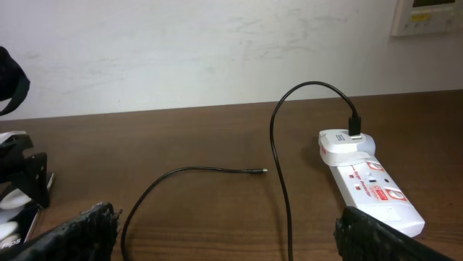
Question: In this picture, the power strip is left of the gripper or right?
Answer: right

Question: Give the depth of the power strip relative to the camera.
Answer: around 28.2 cm

